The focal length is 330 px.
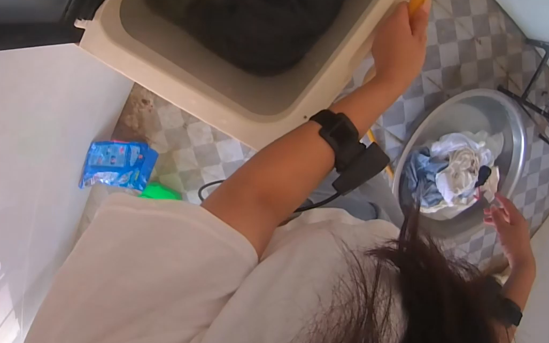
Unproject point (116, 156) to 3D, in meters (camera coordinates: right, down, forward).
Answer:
(-0.654, -0.049, 1.255)

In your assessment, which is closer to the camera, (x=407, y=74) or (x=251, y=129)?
(x=407, y=74)

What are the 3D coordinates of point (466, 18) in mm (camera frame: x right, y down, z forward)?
(862, -623, 1140)

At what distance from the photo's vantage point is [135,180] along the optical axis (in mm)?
1447

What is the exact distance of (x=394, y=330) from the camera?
18.4 cm

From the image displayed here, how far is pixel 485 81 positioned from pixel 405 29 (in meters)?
1.264

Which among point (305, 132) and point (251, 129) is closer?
point (305, 132)

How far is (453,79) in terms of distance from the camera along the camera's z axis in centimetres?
129.0

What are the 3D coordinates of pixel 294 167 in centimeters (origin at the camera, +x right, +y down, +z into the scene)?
(2.0, -0.4, 34.4)

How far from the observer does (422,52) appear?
1.177 feet

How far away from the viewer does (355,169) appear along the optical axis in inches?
14.44

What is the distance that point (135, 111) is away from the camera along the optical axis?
1.312m

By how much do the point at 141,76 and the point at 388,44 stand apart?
0.322 metres

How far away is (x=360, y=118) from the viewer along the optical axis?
1.168 feet

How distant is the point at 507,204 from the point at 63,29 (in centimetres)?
76.0

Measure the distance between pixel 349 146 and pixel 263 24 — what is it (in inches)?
17.95

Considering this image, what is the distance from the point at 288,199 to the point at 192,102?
7.34 inches

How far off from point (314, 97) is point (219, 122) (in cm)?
13.3

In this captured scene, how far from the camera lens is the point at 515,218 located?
1.448ft

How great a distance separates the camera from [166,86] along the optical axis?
0.407 metres
